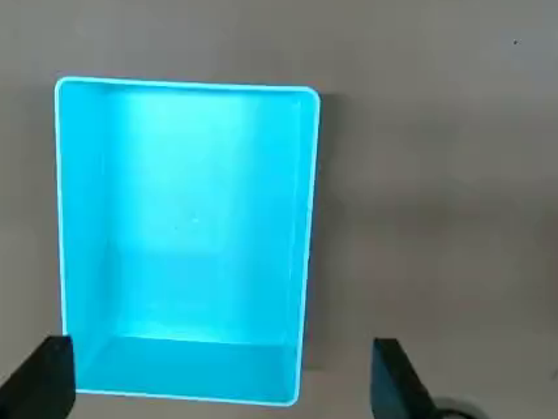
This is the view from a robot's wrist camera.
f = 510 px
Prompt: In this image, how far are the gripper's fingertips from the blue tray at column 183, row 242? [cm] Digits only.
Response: 44.0

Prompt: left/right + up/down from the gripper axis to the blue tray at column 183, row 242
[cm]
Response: 8.0 to the left and 7.4 down

